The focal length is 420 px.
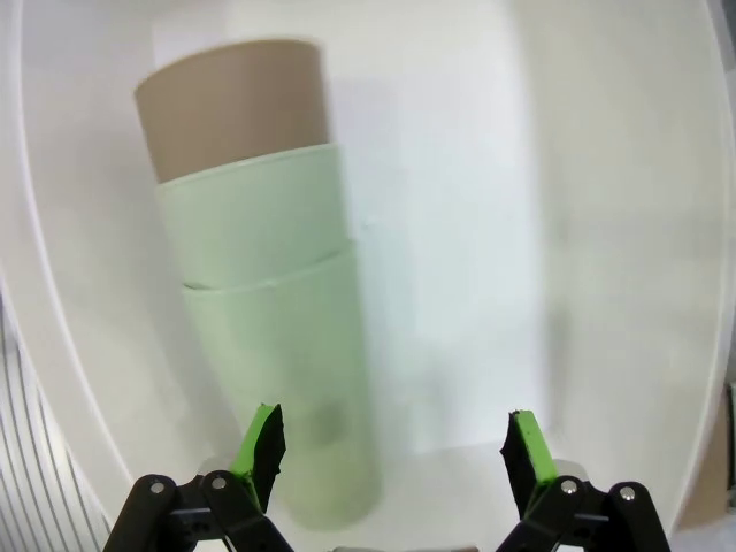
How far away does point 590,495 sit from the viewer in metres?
0.084

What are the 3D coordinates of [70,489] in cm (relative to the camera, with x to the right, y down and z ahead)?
(-25.3, 17.3, 25.9)

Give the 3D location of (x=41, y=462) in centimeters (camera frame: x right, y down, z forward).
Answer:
(-28.6, 15.5, 26.0)

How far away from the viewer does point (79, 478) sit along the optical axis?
261 millimetres

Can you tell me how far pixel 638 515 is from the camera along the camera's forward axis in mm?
69

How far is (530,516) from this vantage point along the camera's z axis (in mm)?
78

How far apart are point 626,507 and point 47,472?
15.87 inches

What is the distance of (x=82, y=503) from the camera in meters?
0.257

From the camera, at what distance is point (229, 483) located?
90 mm

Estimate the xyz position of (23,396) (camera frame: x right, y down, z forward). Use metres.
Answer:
(-0.305, 0.097, 0.268)

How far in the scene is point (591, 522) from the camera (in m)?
0.078

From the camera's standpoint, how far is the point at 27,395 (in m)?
0.269

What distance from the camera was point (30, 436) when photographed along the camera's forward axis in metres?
0.263
